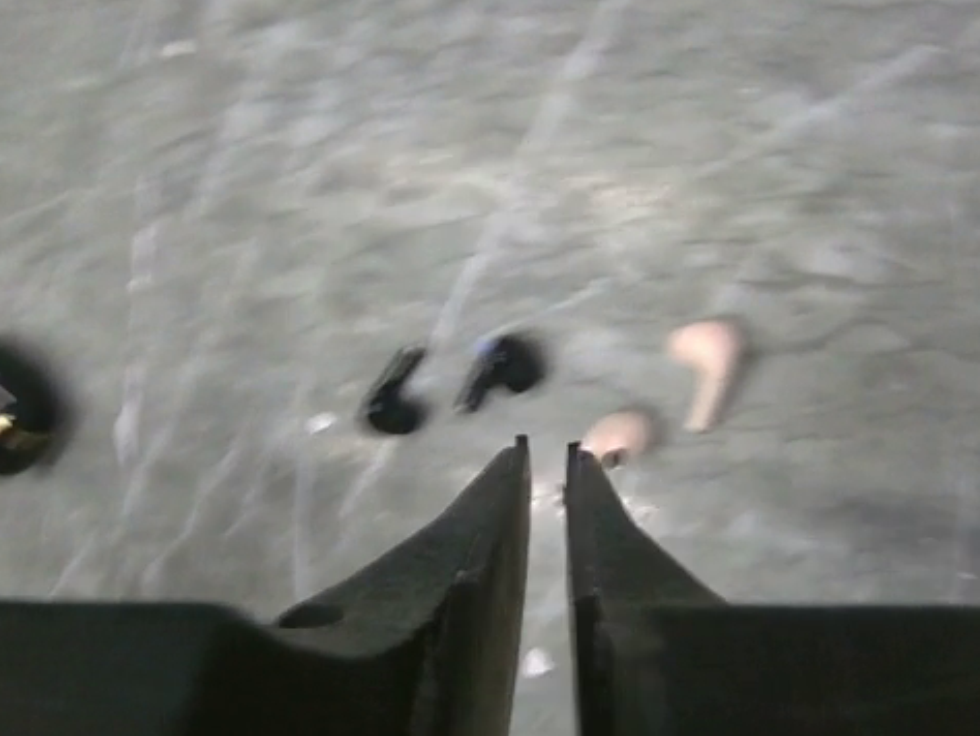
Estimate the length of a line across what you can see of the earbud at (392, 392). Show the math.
Actual size ≈ 2.4 cm
Opposite edges: (392, 360), (392, 433)
Size in the image = 433 - 360 = 73 px
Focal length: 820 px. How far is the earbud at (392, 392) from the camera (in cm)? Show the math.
Depth = focal length × actual size / size in the image = 820 × 2.4 / 73 = 27.0 cm
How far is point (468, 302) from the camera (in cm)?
25.4
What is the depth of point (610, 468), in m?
0.241
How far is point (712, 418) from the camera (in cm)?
22.6
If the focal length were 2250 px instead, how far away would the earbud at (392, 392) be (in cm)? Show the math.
Depth = focal length × actual size / size in the image = 2250 × 2.4 / 73 = 74.0 cm
